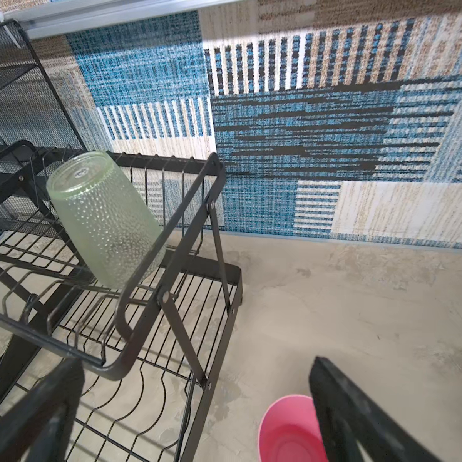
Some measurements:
**Sweeping across the picture rightward, which of the pink cup at <290, 427> or the dimpled green cup at <107, 224> gets touched first? Format: JSON**
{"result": "the dimpled green cup"}

**If this photo were rotated a full 360 degrees, would the dimpled green cup at <107, 224> end up to the left or right of the pink cup at <290, 427>? Format: JSON**
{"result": "left"}

**If pixel rows were numbered from the bottom of the photo upward, which of the pink cup at <290, 427> or the dimpled green cup at <107, 224> would sit on a higher-numbered row? Format: JSON**
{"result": "the dimpled green cup"}

**With equal real widths, which would appear narrower in the image: the dimpled green cup at <107, 224> or the pink cup at <290, 427>? Format: JSON**
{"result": "the pink cup"}

